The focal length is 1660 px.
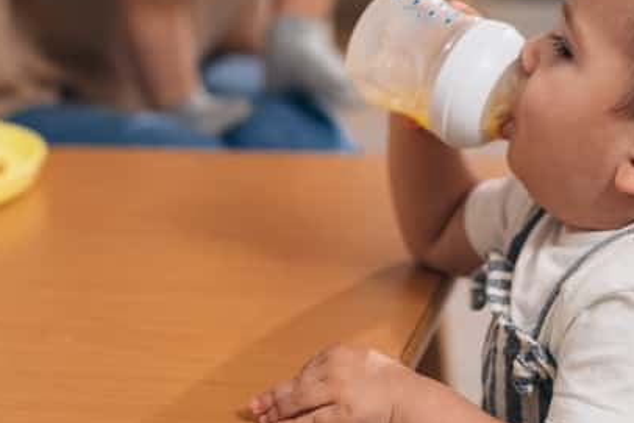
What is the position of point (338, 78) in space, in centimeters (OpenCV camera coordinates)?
(2, -13, 164)

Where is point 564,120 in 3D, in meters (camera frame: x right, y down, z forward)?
(0.14, -0.05, 0.91)

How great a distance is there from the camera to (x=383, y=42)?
3.40ft

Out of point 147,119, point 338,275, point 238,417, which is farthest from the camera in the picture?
point 147,119

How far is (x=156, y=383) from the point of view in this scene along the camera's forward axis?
0.92 meters

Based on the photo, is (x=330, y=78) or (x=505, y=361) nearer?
(x=505, y=361)

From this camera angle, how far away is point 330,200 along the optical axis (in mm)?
1221

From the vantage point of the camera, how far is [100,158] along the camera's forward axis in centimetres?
133

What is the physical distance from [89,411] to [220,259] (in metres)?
0.24

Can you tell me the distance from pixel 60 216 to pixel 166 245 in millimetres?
104

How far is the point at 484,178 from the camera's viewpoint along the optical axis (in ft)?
3.86

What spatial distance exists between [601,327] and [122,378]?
26cm

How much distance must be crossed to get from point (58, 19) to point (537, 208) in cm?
90

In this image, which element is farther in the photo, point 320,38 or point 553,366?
point 320,38

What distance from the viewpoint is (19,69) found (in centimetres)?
173

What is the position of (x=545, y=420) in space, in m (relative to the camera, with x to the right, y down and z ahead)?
(0.12, 0.11, 0.90)

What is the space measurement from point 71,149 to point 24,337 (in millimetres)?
400

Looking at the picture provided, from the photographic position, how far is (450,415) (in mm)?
869

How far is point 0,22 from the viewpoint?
5.57 feet

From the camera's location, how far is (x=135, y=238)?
3.77ft

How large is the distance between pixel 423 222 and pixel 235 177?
0.24 meters

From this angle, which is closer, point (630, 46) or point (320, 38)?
point (630, 46)

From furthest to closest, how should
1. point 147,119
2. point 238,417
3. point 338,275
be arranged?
point 147,119, point 338,275, point 238,417
